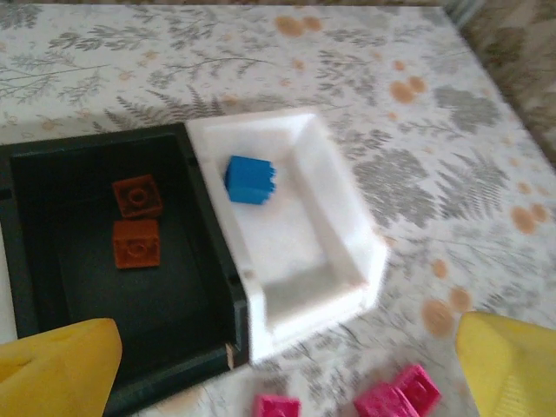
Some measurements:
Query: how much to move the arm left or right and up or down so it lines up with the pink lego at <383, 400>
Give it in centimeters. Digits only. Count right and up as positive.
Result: [8.2, -18.9]
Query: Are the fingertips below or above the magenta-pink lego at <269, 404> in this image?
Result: above
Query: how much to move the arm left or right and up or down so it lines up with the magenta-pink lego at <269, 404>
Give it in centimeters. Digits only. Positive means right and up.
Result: [-1.0, -16.6]
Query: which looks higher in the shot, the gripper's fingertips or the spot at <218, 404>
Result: the gripper's fingertips
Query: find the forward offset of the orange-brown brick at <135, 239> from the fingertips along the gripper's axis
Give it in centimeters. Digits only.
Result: 14.5
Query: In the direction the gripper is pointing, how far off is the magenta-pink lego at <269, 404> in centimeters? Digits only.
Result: 9.1
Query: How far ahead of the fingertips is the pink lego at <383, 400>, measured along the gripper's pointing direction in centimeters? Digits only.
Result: 11.0
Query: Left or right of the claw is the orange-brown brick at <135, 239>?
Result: left
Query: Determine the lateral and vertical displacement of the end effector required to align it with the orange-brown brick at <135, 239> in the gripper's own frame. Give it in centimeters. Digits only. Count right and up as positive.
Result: [-11.0, -5.7]
